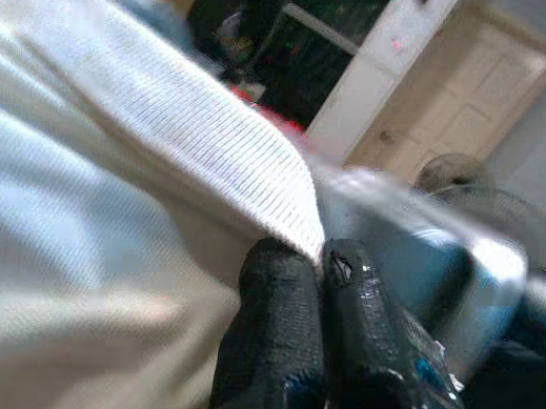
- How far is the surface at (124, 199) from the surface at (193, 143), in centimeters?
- 2.1 cm
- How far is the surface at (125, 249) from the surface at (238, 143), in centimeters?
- 3.5 cm
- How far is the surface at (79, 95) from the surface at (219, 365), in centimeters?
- 6.3 cm
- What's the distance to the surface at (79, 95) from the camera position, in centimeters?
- 8.9 cm
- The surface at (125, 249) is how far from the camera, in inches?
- 3.7 in
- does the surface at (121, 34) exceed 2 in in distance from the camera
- yes
